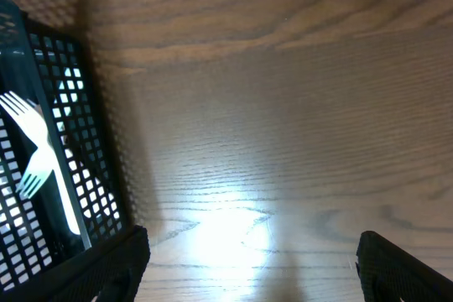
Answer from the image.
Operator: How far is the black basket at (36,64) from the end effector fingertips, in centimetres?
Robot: 23.2 centimetres.
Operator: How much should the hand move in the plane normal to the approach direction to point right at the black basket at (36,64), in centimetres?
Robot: Left 17.1 centimetres, up 4.4 centimetres.
